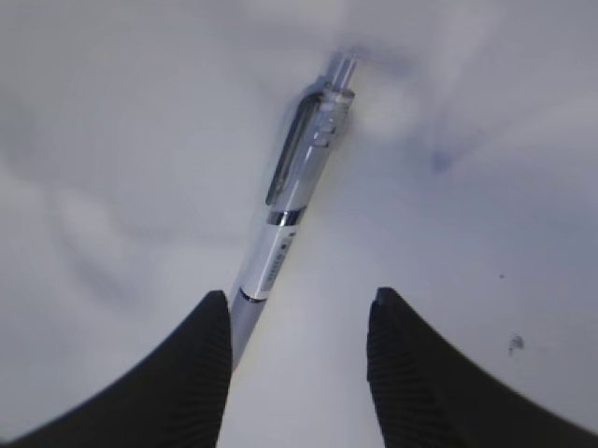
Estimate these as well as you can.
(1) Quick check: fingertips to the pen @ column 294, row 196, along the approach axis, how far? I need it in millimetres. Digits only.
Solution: 46
